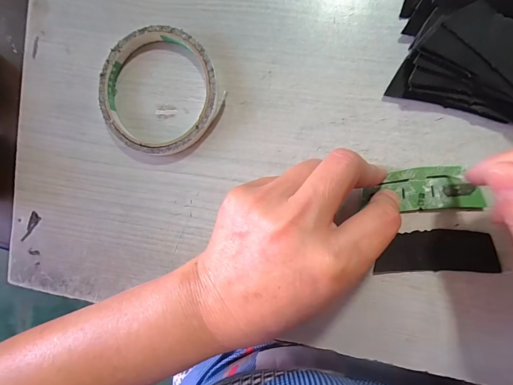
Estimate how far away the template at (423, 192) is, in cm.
19.6
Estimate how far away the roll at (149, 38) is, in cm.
21.8
